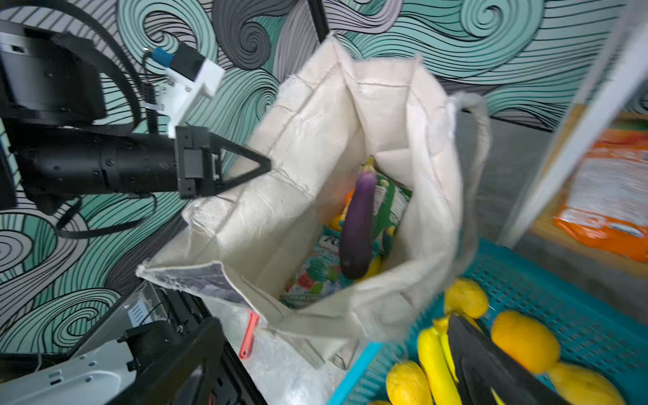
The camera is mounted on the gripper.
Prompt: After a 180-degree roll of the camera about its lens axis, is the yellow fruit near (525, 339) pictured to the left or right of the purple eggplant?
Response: left

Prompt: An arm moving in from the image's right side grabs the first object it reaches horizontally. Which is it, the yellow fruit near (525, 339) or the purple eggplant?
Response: the yellow fruit

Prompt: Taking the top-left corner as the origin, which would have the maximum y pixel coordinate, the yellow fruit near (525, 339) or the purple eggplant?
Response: the yellow fruit

